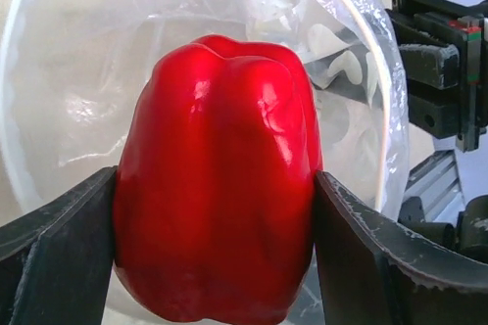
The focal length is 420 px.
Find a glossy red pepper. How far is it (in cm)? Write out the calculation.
Position in the image: (219, 165)
Edge pixels: (202, 318), (234, 42)
Apparent size = √((234 − 202)² + (318 − 42)²) = 278 px
Real size ≈ 8.3 cm
Depth = focal length × real size ÷ apparent size = 420 × 8.3 ÷ 278 = 12.5 cm
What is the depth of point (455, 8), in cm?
24.6
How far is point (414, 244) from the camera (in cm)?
8.4
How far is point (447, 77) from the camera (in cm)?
22.0
